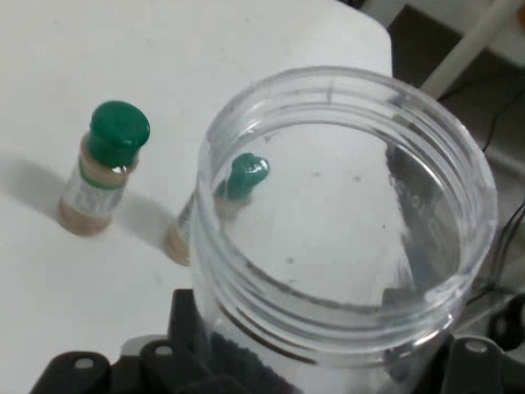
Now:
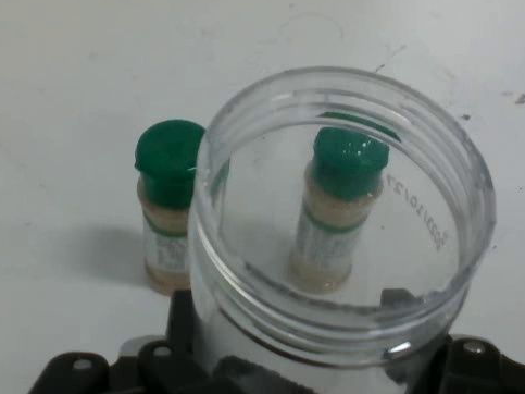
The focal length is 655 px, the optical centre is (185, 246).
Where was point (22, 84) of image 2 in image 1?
out of view
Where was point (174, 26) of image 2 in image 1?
[127, 28]
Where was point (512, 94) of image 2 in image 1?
[352, 173]
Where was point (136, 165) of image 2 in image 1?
[90, 124]
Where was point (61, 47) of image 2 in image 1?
[31, 8]
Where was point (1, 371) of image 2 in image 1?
out of view
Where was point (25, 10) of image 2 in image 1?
out of view
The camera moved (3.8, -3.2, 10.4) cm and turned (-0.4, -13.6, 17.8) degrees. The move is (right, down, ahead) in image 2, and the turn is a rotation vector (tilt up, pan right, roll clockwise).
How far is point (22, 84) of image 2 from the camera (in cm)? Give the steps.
Match in image 1: out of view, so can't triangulate
Estimated depth ~ 46.7 cm
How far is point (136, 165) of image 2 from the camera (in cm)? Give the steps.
Match in image 1: (90, 124)
Lens distortion: small
Without the rotation = (90, 124) rotated by (0.4, 13.6, -17.8) degrees = (211, 132)
Parallax in x = 211 - 136 = 75 px
Pixels from centre = 211 - 185 = 26 px
Depth = (focal length * move right - pixels from centre * move ahead) / parallax = (655 * 3.8 - 26 * 10.4) / 75 = (2489 - 270.4) / 75 = 2218.6 / 75 = 29.6 cm
